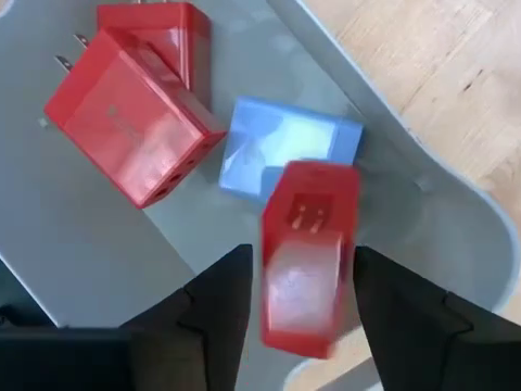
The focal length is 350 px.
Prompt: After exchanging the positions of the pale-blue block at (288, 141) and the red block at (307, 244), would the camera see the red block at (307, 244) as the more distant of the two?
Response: yes

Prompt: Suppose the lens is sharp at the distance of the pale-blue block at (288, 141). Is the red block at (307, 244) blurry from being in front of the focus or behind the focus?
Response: in front of the focus

